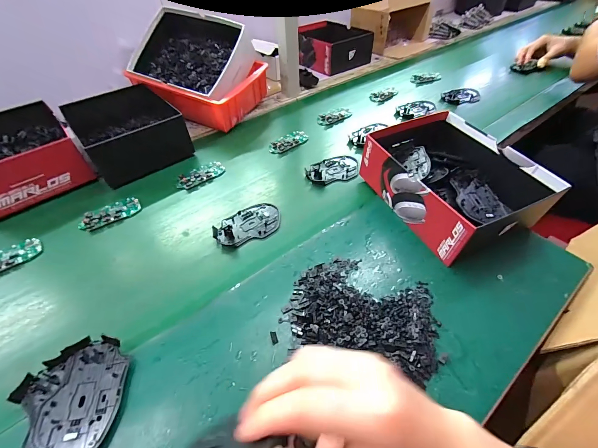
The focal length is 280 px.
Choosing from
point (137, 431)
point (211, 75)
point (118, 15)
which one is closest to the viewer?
point (137, 431)

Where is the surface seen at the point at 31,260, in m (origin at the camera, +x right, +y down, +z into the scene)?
(-0.423, 0.058, 0.449)

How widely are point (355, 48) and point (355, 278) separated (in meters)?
0.800

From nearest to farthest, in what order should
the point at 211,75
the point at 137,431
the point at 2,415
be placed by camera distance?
the point at 137,431 → the point at 2,415 → the point at 211,75

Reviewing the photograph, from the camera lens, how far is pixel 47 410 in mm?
293

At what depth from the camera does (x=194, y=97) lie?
0.628 meters

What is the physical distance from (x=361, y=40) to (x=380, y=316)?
0.881 metres

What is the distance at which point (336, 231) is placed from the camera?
1.525 ft

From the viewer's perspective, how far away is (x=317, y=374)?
16.0 centimetres

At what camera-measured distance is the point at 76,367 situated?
321 mm

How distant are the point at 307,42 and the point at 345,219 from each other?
0.706m

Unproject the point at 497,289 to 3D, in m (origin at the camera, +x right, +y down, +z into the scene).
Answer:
(0.279, 0.092, 0.399)

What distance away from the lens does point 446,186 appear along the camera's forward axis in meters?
0.466

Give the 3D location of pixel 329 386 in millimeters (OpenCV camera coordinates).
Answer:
(17, 88, 154)

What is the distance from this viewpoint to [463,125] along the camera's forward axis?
52.1 cm

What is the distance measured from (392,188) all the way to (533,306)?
0.250 meters

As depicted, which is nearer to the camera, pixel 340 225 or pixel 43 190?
pixel 340 225

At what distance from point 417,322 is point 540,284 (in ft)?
0.661

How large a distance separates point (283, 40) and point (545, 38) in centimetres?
84.2

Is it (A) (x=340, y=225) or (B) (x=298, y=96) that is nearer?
(A) (x=340, y=225)

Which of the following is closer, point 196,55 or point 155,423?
point 155,423

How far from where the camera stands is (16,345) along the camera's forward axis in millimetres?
362

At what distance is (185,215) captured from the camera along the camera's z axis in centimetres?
51.0
